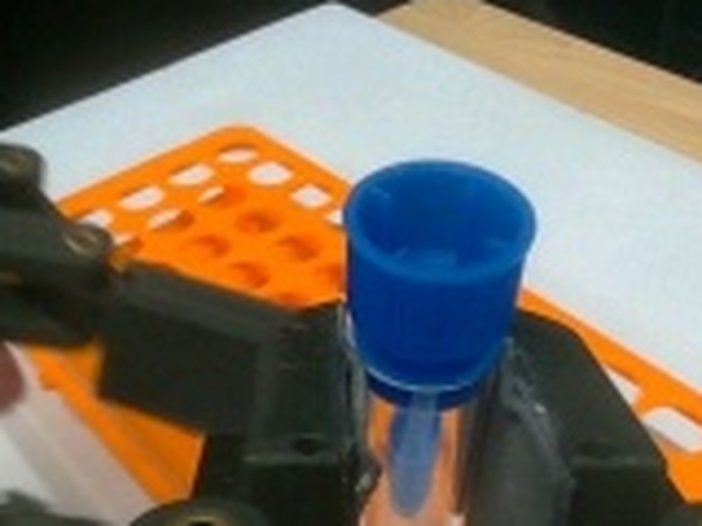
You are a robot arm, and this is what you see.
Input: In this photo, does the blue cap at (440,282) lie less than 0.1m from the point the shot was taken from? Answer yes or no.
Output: yes
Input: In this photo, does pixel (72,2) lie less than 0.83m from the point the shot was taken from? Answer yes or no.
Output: no
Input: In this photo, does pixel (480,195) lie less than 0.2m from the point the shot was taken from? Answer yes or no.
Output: yes
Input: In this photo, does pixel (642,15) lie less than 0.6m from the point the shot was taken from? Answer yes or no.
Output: no
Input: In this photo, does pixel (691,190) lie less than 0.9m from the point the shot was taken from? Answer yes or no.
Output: yes
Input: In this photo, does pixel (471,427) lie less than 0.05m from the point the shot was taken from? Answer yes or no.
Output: no
